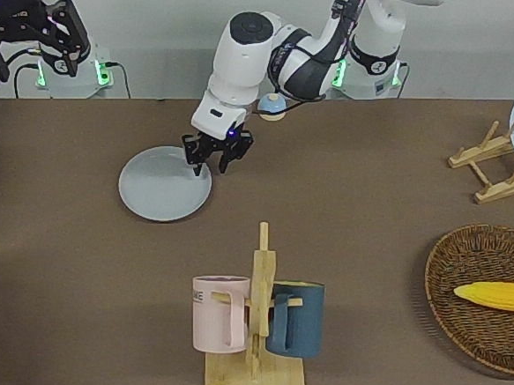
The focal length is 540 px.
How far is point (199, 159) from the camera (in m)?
1.06
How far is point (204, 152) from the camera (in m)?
1.04
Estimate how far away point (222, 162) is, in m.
1.11
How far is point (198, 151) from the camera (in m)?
1.07
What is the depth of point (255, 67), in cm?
85.5
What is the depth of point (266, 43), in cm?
83.9
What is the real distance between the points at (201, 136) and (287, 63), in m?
0.22
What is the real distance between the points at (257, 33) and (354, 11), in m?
0.17
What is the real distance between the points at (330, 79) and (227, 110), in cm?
17.9
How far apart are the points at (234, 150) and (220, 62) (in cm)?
25.7
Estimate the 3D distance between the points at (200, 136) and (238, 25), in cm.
24.9
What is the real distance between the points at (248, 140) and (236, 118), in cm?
13.1
